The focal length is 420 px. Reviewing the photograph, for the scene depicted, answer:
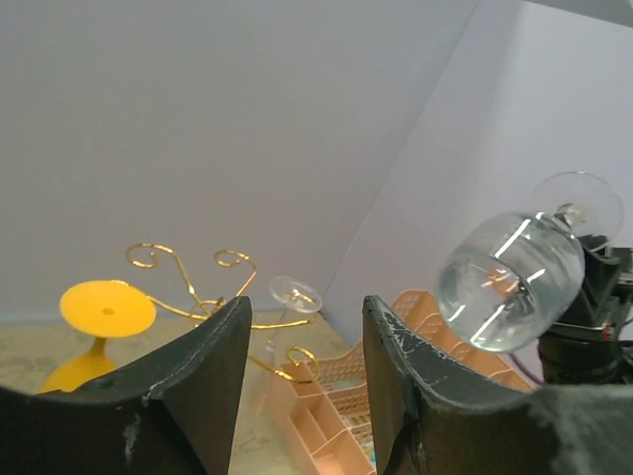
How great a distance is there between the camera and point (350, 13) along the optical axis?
792 millimetres

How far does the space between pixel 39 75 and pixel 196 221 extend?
36.3 cm

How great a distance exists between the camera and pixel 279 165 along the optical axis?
2.940 feet

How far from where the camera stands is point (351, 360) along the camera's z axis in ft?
2.975

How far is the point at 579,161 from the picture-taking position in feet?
2.633

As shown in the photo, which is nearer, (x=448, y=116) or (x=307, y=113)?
(x=307, y=113)

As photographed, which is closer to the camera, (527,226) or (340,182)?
(527,226)

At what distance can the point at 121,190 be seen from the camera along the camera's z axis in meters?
0.731

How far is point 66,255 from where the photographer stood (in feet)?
2.428

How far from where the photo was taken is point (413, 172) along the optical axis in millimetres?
1062

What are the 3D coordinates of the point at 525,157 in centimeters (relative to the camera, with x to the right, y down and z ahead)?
(44.9, -17.2, 87.4)

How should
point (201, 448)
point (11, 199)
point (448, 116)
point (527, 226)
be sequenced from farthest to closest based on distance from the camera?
1. point (448, 116)
2. point (11, 199)
3. point (527, 226)
4. point (201, 448)

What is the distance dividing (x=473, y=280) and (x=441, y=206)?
2.723 feet

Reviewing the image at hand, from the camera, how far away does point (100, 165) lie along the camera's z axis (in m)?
0.689

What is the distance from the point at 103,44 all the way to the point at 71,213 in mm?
280

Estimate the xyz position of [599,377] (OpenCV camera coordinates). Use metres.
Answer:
(0.226, 0.112, 0.323)

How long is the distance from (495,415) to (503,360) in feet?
2.722

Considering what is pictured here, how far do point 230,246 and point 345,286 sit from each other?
1.287 ft

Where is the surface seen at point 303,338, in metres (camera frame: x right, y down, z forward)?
(-0.032, 0.254, 1.055)

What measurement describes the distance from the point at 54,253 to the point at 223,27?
47.8 centimetres

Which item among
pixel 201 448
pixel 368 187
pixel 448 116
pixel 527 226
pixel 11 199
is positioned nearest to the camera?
pixel 201 448

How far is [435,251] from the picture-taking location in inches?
39.62
